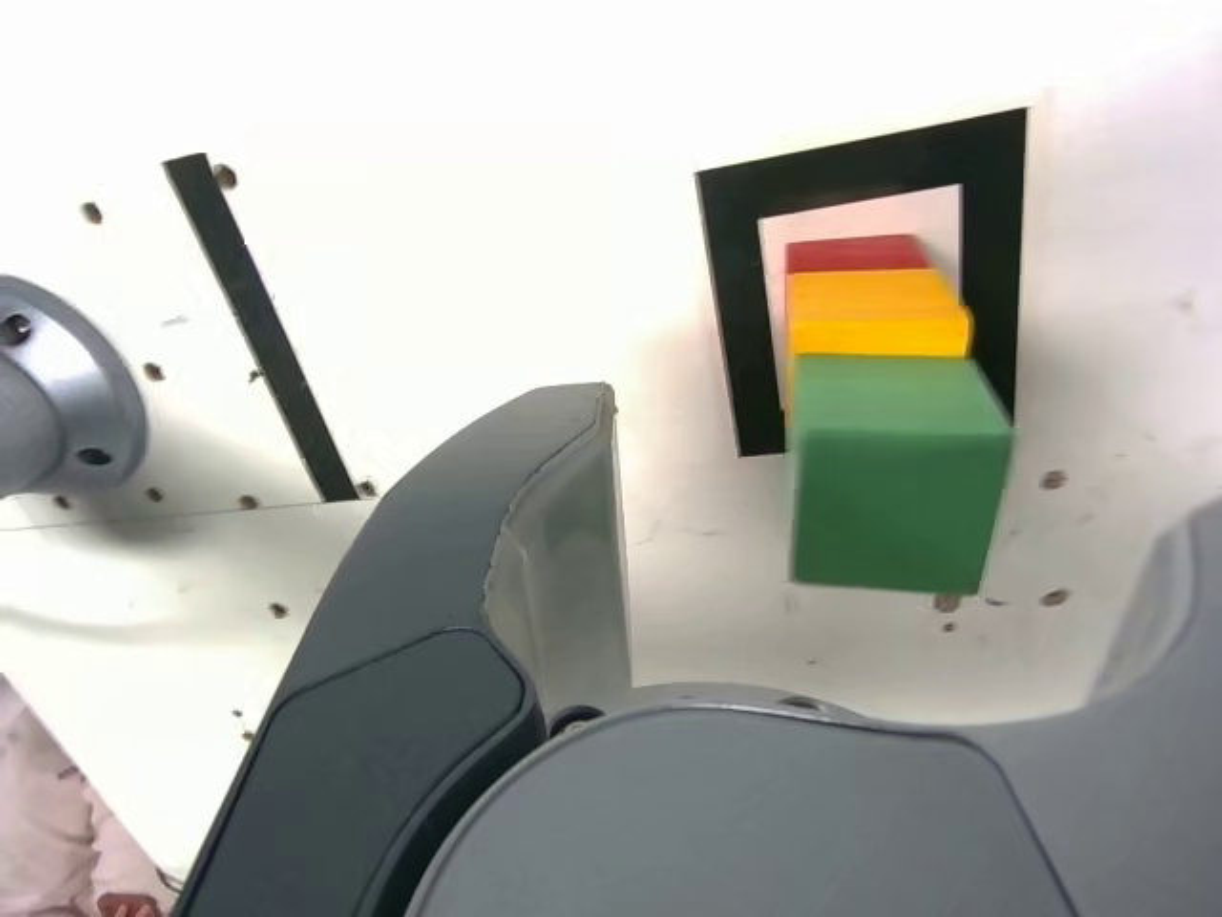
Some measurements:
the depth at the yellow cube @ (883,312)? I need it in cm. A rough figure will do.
18

